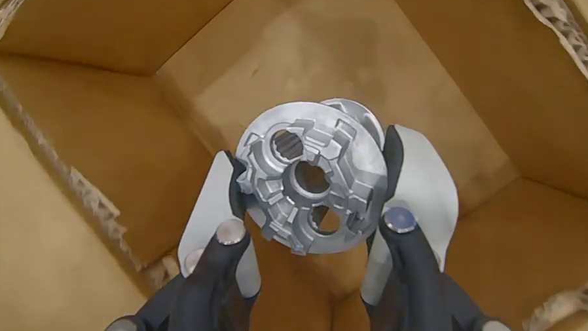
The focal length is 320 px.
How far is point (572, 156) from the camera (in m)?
0.192
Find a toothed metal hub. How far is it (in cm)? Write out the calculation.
Position in the image: (314, 177)
Opposite edges: (306, 102), (317, 253)
Apparent size = √((317 - 306)² + (253 - 102)²) = 151 px
True size ≈ 6.0 cm
Depth = focal length · true size / apparent size = 320 · 6.0 / 151 = 12.7 cm
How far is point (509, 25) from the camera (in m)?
0.166
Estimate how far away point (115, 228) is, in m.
0.169
